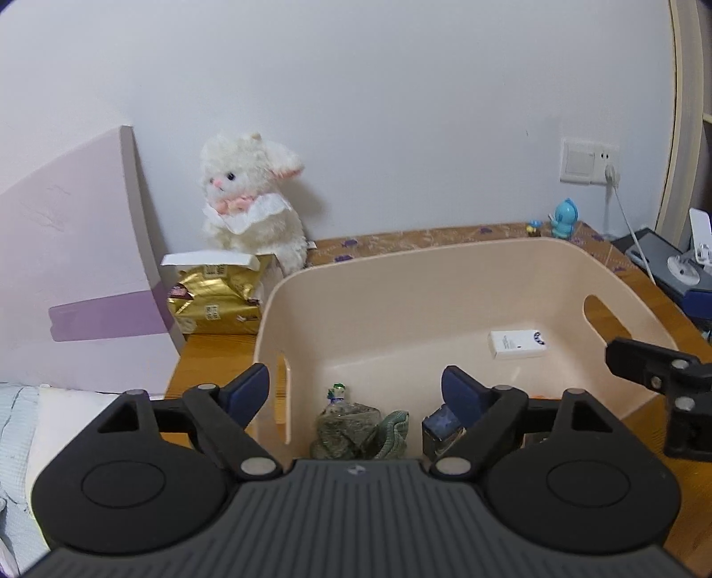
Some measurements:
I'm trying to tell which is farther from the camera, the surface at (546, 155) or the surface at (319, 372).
The surface at (546, 155)
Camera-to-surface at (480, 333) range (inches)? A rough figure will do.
Approximately 13 inches
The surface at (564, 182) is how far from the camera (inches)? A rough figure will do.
Approximately 21 inches
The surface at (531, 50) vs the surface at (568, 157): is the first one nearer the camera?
Yes
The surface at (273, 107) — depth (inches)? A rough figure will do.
Approximately 18 inches
